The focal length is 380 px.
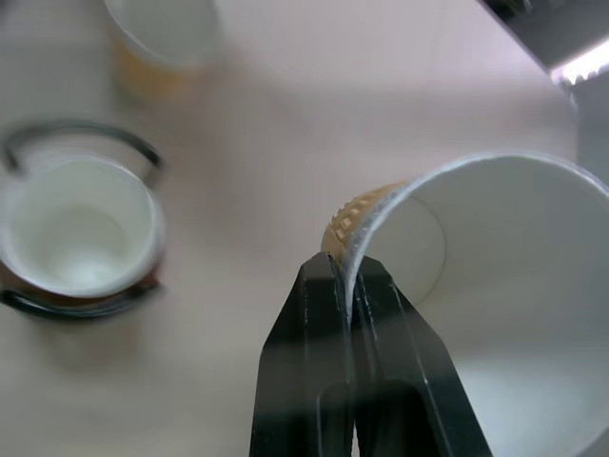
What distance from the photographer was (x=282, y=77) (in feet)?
1.286

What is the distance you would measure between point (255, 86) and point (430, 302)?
0.295 m

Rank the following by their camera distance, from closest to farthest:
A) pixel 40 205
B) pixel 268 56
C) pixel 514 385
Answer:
pixel 514 385 < pixel 40 205 < pixel 268 56

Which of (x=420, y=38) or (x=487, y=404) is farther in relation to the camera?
(x=420, y=38)

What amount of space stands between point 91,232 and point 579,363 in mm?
257

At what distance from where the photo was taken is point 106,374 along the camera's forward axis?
0.872 ft

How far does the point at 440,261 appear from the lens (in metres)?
0.152

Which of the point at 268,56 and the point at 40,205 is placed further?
the point at 268,56

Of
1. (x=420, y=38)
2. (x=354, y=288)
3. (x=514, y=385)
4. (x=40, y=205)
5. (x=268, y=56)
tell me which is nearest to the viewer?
(x=354, y=288)

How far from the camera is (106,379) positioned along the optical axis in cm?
26.5

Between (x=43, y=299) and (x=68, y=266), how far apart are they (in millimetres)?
36

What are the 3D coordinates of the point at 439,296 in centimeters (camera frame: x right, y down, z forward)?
(5.6, 2.7, 15.1)

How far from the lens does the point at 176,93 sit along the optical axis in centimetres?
32.7

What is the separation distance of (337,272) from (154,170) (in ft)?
0.860

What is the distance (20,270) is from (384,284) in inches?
8.29

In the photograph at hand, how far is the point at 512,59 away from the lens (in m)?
0.672

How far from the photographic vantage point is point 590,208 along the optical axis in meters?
0.083

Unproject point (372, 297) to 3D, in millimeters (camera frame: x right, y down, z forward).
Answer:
(13, 13, 70)

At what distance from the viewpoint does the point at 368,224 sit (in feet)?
0.259

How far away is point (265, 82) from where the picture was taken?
1.245 ft

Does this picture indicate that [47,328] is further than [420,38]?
No

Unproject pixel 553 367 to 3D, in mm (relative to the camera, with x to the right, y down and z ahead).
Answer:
(71, 39, 104)

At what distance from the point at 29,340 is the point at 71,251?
0.068 metres
